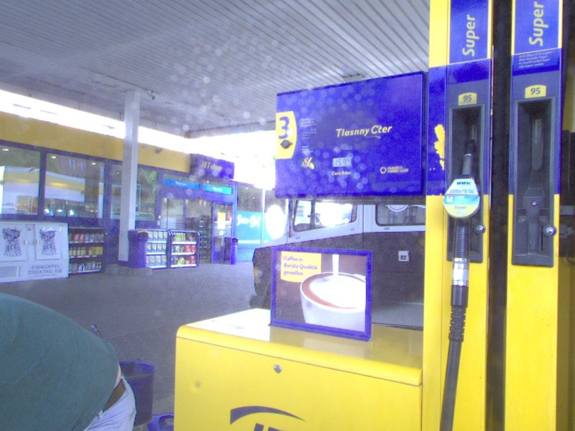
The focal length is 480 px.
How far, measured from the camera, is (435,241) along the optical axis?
5.26ft

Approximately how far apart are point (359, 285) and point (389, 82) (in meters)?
4.61

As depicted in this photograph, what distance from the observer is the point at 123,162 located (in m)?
13.1

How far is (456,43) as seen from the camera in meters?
1.18

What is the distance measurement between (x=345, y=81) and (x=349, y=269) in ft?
14.8

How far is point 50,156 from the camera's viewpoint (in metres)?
12.3

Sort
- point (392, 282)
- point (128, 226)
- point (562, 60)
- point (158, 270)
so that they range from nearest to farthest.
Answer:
point (562, 60) → point (392, 282) → point (128, 226) → point (158, 270)

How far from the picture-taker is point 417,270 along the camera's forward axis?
17.4ft

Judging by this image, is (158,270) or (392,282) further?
(158,270)

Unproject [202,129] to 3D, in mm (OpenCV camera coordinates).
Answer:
(-3052, -2960, 17041)

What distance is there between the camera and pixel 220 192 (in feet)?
55.1

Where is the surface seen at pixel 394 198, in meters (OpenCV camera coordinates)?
(0.32, -0.05, 1.46)

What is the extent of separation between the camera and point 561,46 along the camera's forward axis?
1.14 meters

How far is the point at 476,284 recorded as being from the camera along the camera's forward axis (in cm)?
499

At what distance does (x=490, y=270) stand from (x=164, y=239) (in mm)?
10576

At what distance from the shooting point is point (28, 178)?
52.1 feet

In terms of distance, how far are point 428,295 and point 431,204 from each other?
4265 mm

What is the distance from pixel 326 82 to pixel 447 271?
4131 millimetres

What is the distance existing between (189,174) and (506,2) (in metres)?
14.6

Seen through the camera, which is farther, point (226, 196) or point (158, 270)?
point (226, 196)

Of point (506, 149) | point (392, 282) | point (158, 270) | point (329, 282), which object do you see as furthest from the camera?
point (158, 270)

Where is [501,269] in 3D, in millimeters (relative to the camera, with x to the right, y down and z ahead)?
(2138, 516, 4901)

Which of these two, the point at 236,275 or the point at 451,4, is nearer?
the point at 451,4
